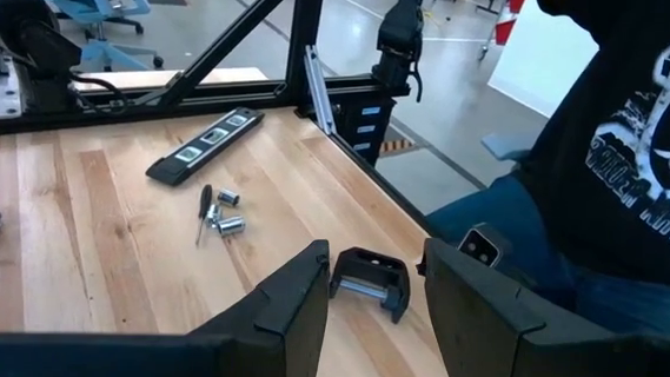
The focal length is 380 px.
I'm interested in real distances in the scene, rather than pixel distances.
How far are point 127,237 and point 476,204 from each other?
678mm

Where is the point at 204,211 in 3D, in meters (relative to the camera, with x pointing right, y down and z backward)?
(-0.147, 0.026, -0.433)

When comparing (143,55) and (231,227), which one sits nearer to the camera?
(231,227)

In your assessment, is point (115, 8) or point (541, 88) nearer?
point (115, 8)

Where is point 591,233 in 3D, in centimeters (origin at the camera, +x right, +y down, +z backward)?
(45.9, 8.1, -66.2)

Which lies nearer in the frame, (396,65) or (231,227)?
(231,227)

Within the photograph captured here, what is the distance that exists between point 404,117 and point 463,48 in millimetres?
2214

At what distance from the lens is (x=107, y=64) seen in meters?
2.265

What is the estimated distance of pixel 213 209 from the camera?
429 mm

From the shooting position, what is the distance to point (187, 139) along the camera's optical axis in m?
0.550

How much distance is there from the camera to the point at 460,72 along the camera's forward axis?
365.2 cm

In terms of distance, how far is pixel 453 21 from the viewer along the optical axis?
519.8 cm

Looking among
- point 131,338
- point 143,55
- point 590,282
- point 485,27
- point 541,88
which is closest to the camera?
point 131,338

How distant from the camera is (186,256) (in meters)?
0.385

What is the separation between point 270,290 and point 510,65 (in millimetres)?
3672

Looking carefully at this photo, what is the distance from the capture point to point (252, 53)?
9.208ft

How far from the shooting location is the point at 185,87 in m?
0.575

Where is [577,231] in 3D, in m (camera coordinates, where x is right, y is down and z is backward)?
(0.447, 0.079, -0.684)

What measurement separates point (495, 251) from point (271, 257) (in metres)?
0.239

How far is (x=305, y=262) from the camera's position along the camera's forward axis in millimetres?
87

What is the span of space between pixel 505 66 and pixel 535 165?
9.517ft

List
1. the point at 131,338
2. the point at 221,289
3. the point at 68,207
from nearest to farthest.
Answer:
1. the point at 131,338
2. the point at 221,289
3. the point at 68,207

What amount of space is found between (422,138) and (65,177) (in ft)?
7.109
